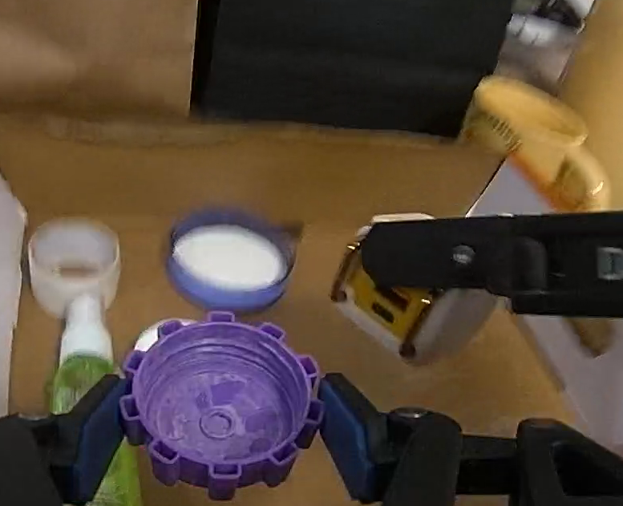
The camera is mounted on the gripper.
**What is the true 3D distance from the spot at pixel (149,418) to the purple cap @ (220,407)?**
0.020 m

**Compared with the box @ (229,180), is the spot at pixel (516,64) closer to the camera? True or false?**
false

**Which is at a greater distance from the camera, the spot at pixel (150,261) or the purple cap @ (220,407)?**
the spot at pixel (150,261)

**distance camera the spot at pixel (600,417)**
0.288 m

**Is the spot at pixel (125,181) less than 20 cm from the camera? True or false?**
false

